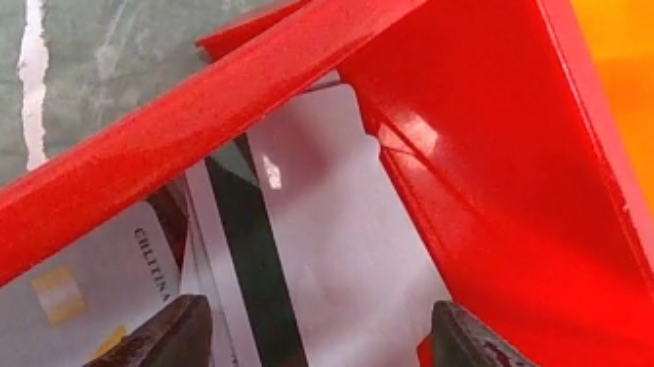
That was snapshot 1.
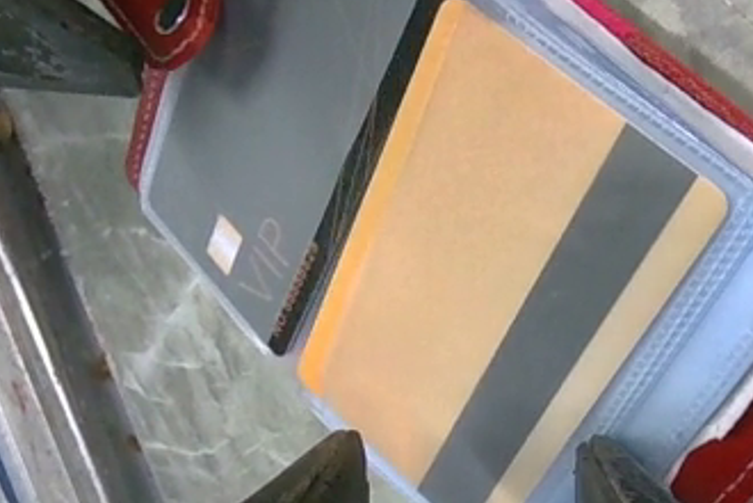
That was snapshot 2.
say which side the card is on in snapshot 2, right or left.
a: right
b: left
a
